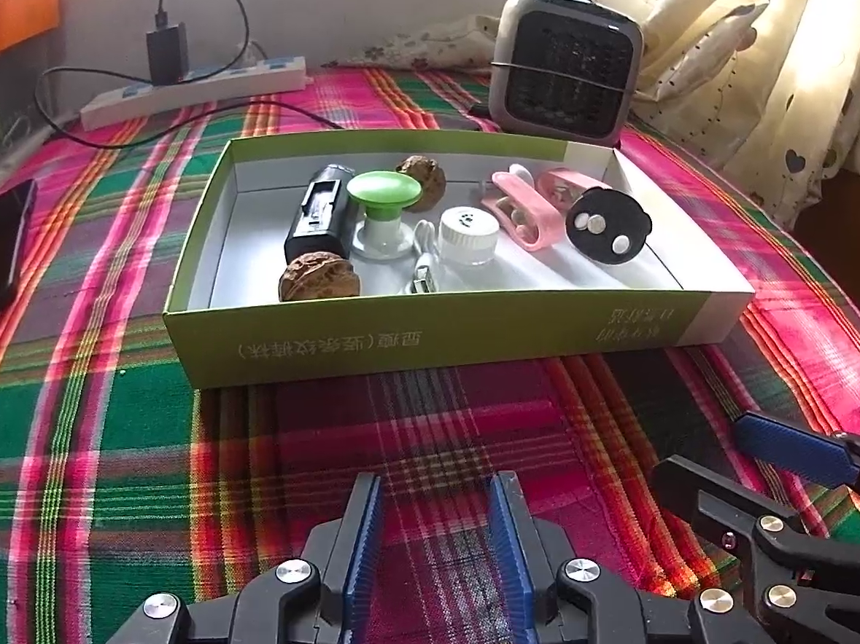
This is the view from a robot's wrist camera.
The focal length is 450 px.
<question>which way does the green box @ 226,344 move in the image to get to the white cap @ 470,232, up or down?</question>
<answer>up</answer>
<question>If the green box @ 226,344 stays put, which way does the white cap @ 470,232 go to reach it, right or left?</question>
<answer>left</answer>
<question>What depth direction, closer to the camera or farther from it, takes the green box @ 226,344 to the white cap @ 470,232?</question>
<answer>farther</answer>
<question>Is the white cap @ 470,232 less than 1 cm wide from edge to edge? Reply YES or NO.</question>
<answer>NO</answer>
